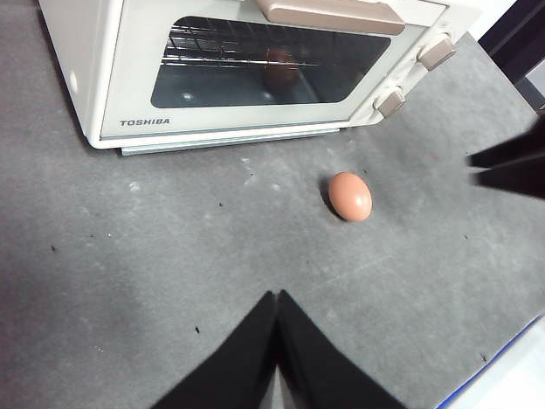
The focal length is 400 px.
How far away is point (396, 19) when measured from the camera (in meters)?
0.310

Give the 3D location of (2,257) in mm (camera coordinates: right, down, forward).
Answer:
(-189, 37, 281)

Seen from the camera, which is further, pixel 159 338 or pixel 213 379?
pixel 159 338

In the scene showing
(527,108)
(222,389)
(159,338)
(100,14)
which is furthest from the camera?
(527,108)

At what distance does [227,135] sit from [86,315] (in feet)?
0.668

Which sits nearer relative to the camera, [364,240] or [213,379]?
[213,379]

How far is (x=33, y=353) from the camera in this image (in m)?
0.260

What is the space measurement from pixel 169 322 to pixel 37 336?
86 millimetres

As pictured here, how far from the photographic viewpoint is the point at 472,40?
3.170 feet

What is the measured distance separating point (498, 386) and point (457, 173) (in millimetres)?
312

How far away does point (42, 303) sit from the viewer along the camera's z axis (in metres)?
0.277

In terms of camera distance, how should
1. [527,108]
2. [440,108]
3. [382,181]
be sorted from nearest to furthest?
[382,181] < [440,108] < [527,108]

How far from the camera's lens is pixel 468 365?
0.420 metres

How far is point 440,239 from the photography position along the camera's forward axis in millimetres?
511

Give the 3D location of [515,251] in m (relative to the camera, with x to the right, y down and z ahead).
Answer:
(0.352, 0.068, 0.573)

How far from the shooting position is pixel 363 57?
0.389m

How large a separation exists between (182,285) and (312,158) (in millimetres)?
233

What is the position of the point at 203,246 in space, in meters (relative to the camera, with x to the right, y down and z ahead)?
(-0.061, 0.037, 0.355)

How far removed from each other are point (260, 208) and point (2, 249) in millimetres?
219

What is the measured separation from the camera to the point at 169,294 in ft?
1.045

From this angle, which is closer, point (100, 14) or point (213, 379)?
point (213, 379)

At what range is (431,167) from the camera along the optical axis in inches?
23.20

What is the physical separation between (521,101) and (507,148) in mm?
636
